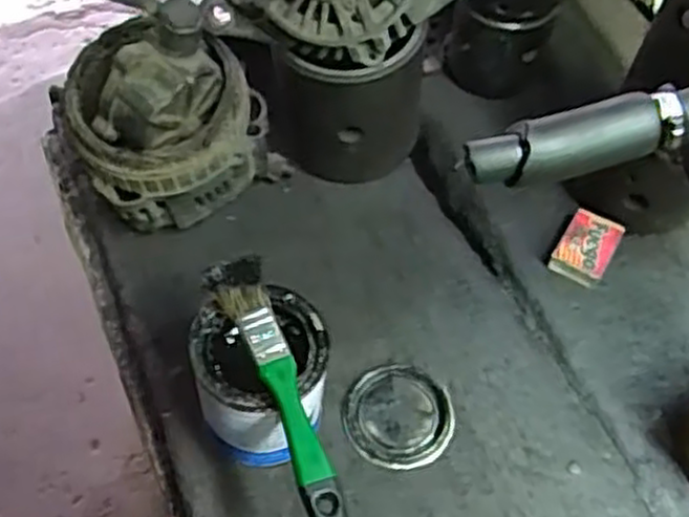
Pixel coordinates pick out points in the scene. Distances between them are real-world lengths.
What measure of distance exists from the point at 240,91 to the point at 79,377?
1068 millimetres

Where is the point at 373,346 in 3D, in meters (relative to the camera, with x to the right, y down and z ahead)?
(0.021, 0.066, 0.596)

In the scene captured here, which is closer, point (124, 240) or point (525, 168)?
point (525, 168)

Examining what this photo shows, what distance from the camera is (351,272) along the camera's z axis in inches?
24.96

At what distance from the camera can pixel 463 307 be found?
1.995ft

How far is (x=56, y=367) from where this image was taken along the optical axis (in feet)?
4.910

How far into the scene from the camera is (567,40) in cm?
75.8

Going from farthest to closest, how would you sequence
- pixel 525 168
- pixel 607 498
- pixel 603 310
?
1. pixel 603 310
2. pixel 607 498
3. pixel 525 168

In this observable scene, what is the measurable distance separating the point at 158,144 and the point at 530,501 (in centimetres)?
34.6

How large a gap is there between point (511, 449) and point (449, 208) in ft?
0.700

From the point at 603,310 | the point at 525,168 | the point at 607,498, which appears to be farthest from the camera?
the point at 603,310

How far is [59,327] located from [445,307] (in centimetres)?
111.7

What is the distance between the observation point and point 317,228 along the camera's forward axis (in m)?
0.656

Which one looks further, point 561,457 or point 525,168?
point 561,457

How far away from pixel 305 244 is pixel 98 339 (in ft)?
3.233

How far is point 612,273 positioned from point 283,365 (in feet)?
0.942

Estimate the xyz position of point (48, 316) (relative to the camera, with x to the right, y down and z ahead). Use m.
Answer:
(-0.583, 0.114, 1.536)

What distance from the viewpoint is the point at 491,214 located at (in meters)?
0.660

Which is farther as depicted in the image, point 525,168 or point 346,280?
point 346,280

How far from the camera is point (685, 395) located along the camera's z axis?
564 millimetres

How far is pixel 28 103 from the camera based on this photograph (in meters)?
1.844

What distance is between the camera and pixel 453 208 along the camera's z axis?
0.677m

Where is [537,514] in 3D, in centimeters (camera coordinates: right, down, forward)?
(12.5, 16.7, 52.9)
